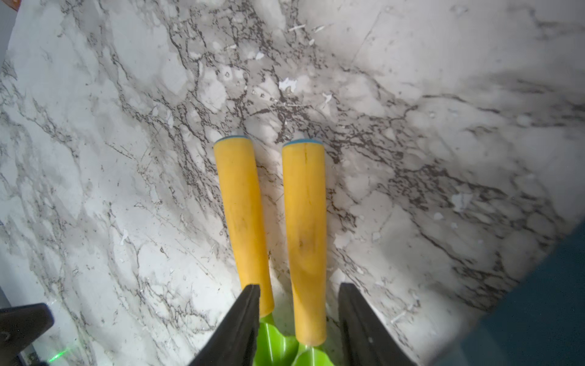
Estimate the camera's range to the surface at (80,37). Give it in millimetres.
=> 201
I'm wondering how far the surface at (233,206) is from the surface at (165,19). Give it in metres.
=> 0.160
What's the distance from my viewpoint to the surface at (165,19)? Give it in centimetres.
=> 16.7
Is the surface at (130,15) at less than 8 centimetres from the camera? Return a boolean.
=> False
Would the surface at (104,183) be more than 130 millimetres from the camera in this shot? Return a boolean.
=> True
